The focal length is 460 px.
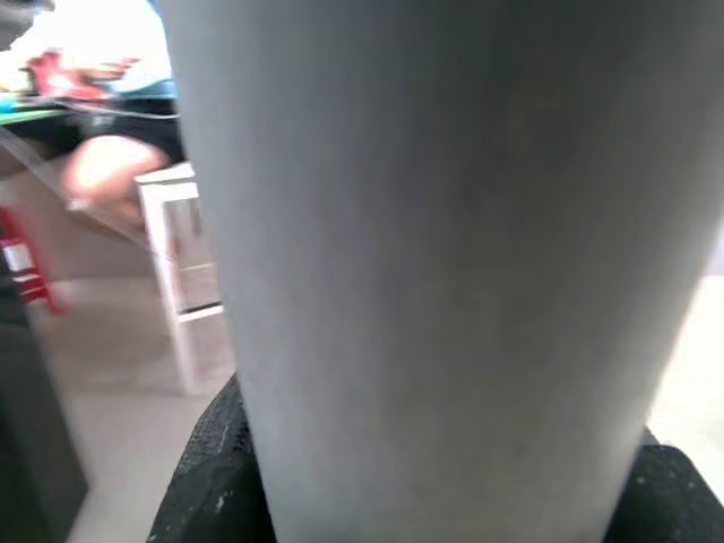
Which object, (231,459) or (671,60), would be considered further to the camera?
(231,459)

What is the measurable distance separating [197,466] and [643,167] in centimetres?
6.4

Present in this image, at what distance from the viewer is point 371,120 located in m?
0.044

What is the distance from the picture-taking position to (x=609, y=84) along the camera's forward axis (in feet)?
0.133

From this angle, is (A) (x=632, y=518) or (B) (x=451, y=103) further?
(A) (x=632, y=518)

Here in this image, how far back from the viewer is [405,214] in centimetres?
4.6

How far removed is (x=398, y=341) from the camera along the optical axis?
2.05 inches

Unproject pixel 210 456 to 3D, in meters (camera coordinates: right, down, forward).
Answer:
(-0.021, 0.026, 0.063)

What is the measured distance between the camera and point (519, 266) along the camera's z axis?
0.047 metres

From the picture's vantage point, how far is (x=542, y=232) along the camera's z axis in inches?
1.78

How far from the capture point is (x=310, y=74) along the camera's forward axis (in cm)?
4.4

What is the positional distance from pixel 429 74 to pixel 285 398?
0.043 meters

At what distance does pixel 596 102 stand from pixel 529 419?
1.40 inches

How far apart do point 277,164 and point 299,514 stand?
0.153 feet

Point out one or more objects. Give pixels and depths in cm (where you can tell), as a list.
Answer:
- leg (454, 273): 4.8 cm
- person (103, 147)

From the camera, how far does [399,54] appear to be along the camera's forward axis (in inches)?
1.62

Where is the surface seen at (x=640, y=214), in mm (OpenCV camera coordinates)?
(28, -5, 46)
